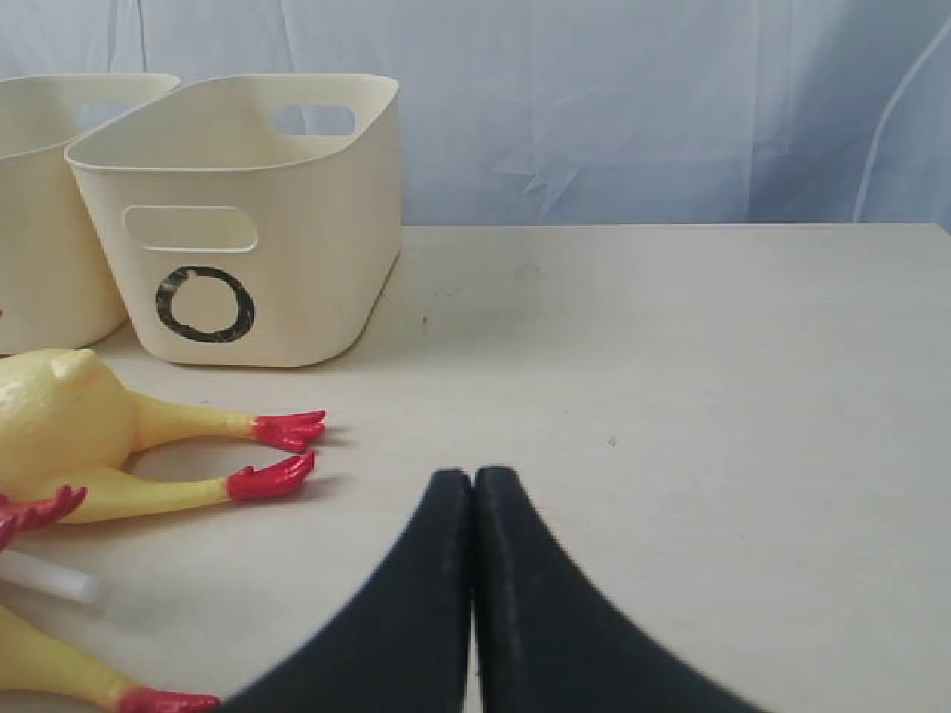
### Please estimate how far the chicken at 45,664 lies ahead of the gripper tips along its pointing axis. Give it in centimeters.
It's 12.2 cm.

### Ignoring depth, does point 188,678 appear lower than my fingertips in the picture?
Yes.

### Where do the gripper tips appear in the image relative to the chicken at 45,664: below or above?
In the image, the gripper tips are above the chicken at 45,664.

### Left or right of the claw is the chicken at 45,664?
It's left for the chicken at 45,664.

